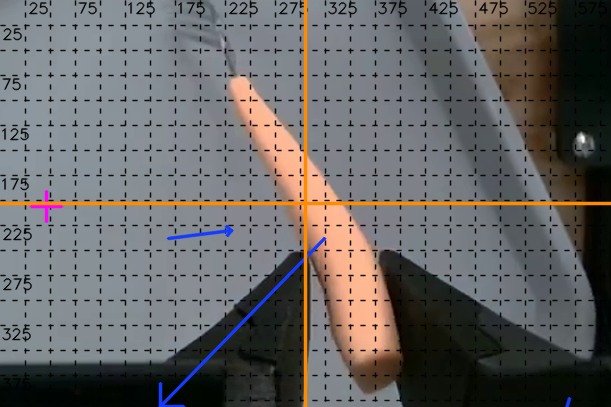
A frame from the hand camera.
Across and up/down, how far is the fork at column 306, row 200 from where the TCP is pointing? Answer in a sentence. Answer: Lining the jaws up with the fork at column 306, row 200 requires a translation of 1.0 cm left and 1.6 cm up.
